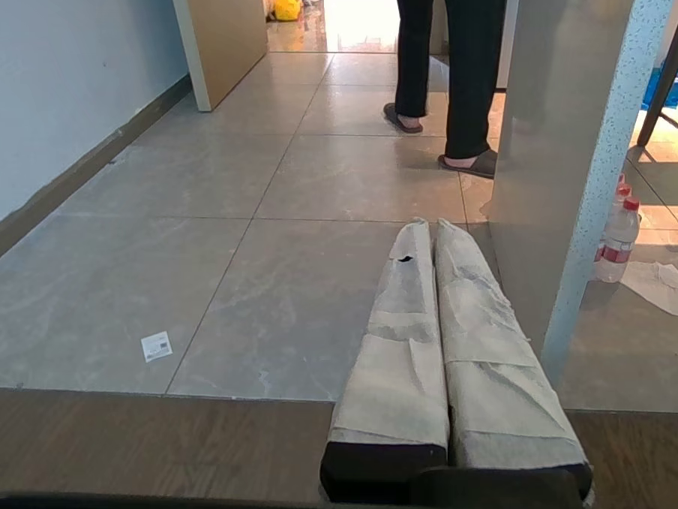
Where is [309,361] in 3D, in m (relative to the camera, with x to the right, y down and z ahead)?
(-0.060, 0.223, 1.019)

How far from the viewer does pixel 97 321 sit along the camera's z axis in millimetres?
1154

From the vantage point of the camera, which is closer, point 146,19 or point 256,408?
point 256,408

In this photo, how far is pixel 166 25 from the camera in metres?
2.26

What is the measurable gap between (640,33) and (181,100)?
2.23 meters

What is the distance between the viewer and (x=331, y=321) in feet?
3.65

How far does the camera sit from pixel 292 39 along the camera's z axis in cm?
344.7

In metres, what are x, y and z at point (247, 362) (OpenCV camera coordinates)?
(-0.187, 0.225, 1.025)

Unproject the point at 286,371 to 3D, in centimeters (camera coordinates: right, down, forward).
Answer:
(-10.4, 23.9, 99.9)

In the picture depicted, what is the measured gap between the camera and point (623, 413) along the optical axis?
2.808ft

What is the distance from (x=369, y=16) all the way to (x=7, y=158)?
3274 millimetres

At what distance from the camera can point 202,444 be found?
2.864ft

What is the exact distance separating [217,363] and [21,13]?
119.5cm

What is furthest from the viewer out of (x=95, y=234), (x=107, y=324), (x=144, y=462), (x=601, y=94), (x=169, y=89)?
(x=169, y=89)

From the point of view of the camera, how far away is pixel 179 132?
206.8cm

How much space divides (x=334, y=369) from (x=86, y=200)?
109.5cm

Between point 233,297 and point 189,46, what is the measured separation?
1371 mm

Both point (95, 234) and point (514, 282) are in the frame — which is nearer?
point (514, 282)

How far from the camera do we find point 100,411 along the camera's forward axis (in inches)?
37.27

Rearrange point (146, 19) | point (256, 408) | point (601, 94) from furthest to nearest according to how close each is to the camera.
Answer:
point (146, 19), point (256, 408), point (601, 94)

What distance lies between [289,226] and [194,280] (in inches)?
12.74

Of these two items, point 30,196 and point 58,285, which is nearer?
point 58,285

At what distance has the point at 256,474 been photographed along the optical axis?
32.31 inches
